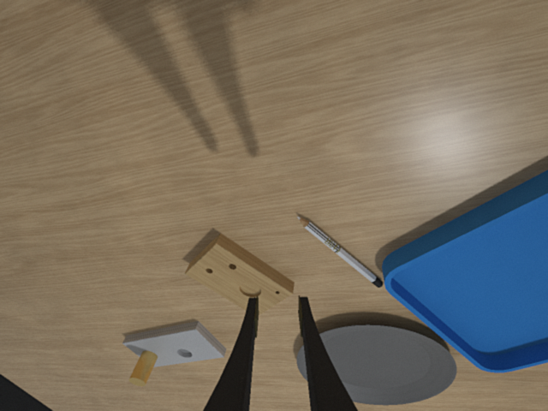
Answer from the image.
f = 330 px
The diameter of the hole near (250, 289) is 2.1 centimeters.
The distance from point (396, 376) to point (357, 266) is 19.0 centimeters.
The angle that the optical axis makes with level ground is 52 degrees.
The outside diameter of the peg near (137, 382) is 2.1 centimeters.
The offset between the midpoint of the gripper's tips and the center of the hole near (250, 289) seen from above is 10.3 centimeters.
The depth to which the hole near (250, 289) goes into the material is 0.3 centimeters.
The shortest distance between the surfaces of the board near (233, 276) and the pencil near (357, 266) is 5.8 centimeters.
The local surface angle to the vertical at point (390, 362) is 90 degrees.
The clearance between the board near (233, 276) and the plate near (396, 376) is 6.1 centimeters.
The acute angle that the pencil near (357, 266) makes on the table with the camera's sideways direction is 42 degrees.
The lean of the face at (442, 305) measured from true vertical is 90 degrees.
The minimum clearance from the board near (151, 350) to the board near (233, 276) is 7.8 centimeters.
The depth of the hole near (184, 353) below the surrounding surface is 0.5 centimeters.
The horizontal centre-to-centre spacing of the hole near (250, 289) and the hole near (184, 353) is 16.8 centimeters.
